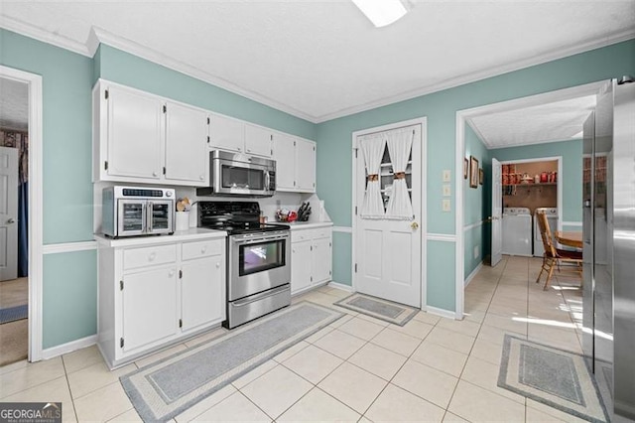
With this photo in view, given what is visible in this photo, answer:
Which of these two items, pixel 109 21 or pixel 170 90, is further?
pixel 170 90

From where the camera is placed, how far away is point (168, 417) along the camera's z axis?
1.63 metres

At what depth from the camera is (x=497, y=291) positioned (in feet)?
13.1

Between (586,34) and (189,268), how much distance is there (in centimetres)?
387

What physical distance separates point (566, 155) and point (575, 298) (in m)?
3.78

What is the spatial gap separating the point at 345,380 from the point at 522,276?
441 centimetres

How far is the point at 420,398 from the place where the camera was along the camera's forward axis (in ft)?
5.89

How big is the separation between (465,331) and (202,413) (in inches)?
97.0

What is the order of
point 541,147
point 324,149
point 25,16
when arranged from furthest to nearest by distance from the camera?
point 541,147 > point 324,149 > point 25,16

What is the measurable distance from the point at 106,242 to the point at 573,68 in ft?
13.7

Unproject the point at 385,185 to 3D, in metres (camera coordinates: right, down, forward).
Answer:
(0.92, -0.36, 3.67)

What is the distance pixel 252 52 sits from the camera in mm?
2498

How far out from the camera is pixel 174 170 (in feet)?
8.73

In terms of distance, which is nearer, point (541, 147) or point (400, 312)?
point (400, 312)

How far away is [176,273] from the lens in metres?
2.37

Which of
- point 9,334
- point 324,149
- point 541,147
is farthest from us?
point 541,147

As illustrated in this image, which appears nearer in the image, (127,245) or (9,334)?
(127,245)

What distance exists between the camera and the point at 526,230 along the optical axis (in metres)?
6.60

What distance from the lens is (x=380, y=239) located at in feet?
12.1

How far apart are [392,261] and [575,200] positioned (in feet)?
16.7

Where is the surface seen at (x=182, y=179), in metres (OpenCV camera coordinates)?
(-1.35, -0.32, 2.72)

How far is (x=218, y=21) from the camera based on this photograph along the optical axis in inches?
81.8

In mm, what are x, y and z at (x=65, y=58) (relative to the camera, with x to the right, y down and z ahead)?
(-2144, -1306, 2318)
